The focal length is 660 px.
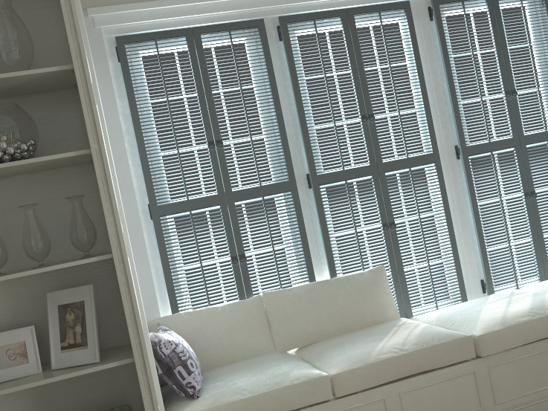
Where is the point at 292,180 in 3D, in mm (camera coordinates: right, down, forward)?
(110, -144, 3892)

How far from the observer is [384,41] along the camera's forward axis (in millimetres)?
4087

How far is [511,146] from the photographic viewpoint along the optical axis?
14.0 feet

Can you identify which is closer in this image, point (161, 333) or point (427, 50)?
point (161, 333)

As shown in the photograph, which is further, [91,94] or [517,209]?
[517,209]

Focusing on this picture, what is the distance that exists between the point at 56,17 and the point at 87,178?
699 millimetres

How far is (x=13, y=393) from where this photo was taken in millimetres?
2718

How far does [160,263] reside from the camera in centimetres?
373

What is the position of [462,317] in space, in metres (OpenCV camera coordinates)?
(1.05, 0.62, 3.64)

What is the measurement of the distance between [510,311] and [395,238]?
821 mm

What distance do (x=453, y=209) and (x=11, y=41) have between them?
2801mm

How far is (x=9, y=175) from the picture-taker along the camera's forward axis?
270cm

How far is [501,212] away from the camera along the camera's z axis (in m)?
4.24

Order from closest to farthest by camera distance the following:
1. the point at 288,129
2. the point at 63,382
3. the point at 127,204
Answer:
the point at 63,382 < the point at 127,204 < the point at 288,129

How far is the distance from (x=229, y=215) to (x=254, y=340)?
72 centimetres

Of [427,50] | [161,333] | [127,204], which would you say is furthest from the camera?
[427,50]

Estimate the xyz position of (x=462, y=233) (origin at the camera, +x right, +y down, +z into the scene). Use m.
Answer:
(1.21, 0.18, 4.22)

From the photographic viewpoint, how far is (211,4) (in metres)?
3.84

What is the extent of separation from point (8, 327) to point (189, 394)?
34.0 inches

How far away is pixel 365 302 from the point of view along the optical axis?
381 cm

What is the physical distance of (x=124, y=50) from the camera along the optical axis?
3.68 m

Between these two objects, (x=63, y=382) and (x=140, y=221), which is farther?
(x=140, y=221)

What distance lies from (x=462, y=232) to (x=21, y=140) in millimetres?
2796
